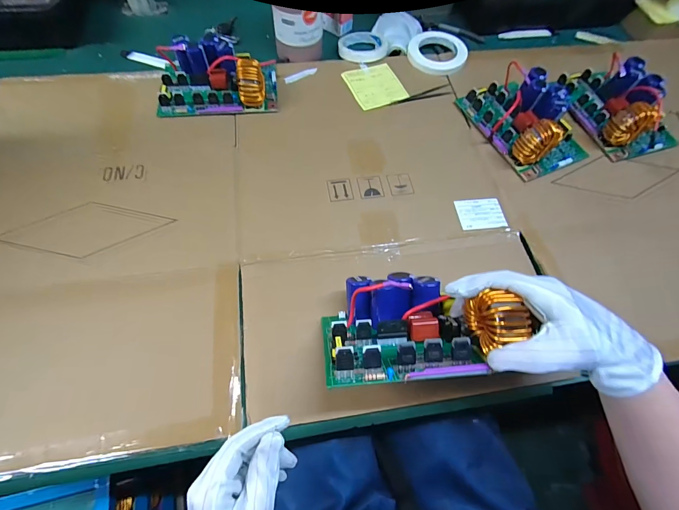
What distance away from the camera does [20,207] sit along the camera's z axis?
44.4 centimetres

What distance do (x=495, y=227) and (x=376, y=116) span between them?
0.886 ft

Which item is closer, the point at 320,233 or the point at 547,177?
the point at 320,233

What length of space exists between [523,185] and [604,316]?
0.29m

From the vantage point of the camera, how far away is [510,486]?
40.4cm

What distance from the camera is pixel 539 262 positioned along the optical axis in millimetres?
455

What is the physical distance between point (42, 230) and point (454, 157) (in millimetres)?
608

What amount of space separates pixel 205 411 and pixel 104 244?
26.3 centimetres

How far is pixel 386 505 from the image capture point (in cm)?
39.5

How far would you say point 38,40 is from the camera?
613 mm

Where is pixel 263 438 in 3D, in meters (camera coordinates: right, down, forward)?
(-0.066, 0.158, 0.283)

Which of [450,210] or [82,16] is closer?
[450,210]

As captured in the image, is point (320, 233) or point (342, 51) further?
point (342, 51)

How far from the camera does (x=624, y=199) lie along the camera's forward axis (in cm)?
51.8

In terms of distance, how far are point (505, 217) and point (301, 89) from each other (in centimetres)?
40.7

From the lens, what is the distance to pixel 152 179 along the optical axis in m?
0.49

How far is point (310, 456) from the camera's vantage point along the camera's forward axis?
0.41 m

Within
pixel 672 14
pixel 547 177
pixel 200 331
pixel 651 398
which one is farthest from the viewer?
pixel 672 14

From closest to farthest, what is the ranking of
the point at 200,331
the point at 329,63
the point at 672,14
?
the point at 200,331 < the point at 329,63 < the point at 672,14

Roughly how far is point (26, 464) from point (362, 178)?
50.4cm

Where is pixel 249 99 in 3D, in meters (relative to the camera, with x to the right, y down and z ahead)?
(-0.147, -0.252, 0.540)

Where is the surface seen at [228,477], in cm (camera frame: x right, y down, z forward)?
(-8.8, 17.6, 25.8)

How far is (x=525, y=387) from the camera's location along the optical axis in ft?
1.26
